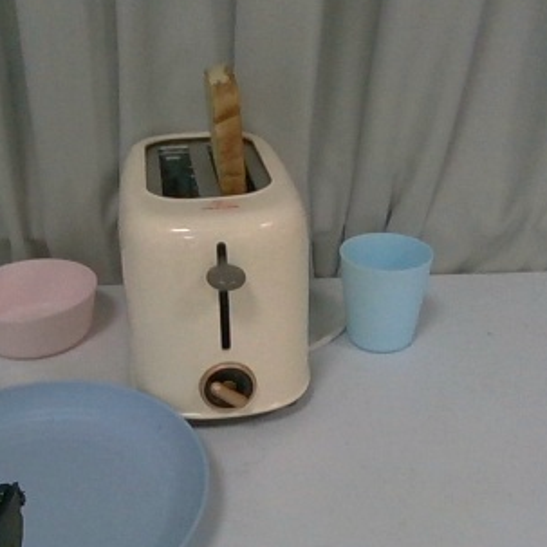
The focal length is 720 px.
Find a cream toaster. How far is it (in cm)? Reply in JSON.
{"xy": [217, 268], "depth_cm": 45.4}
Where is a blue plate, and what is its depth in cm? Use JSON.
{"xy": [109, 466], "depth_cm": 49.1}
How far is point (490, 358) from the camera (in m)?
0.604
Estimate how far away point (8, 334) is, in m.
0.601
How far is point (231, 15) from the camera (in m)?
0.588
